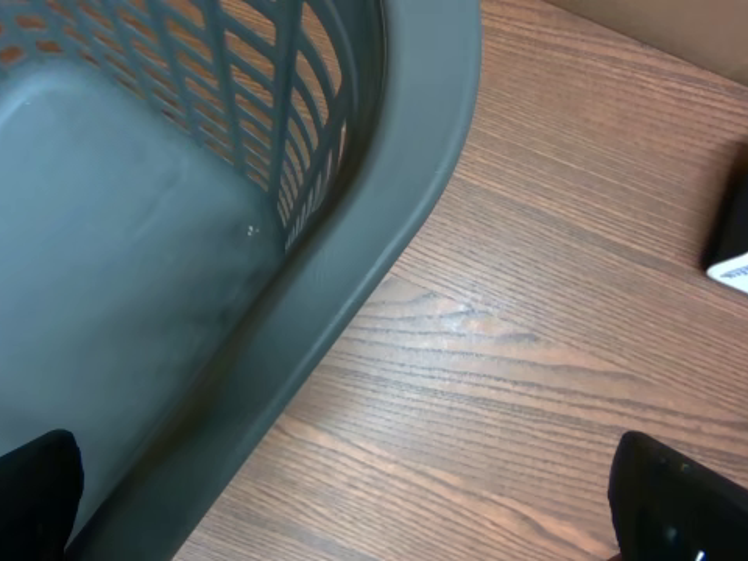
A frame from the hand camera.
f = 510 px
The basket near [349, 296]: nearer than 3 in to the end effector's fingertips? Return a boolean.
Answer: true
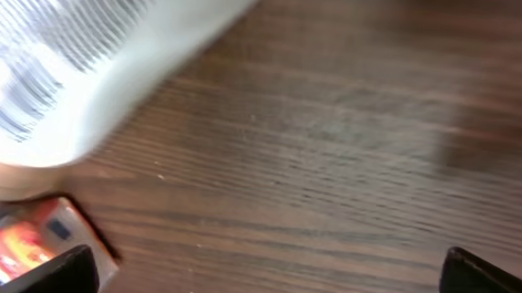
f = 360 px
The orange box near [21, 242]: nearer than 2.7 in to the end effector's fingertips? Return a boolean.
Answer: false
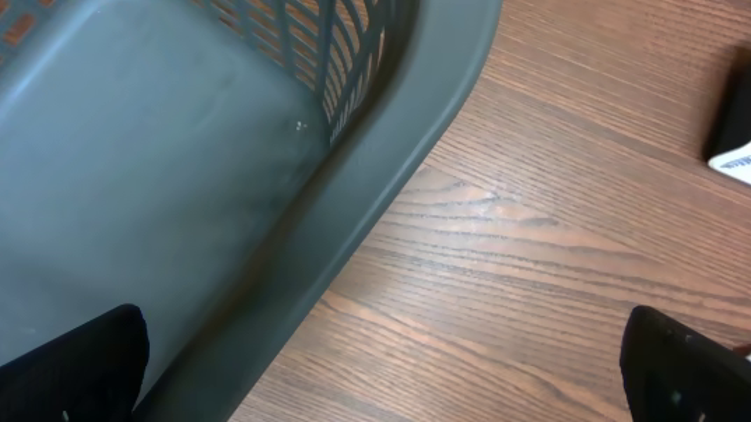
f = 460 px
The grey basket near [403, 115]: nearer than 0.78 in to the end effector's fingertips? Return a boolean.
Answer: false
